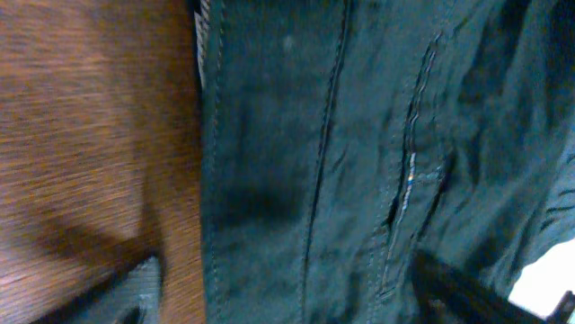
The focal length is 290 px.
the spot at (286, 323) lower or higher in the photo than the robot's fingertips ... Lower
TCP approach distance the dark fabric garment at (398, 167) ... 8 centimeters
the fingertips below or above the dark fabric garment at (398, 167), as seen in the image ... Below
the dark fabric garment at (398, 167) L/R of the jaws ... Right
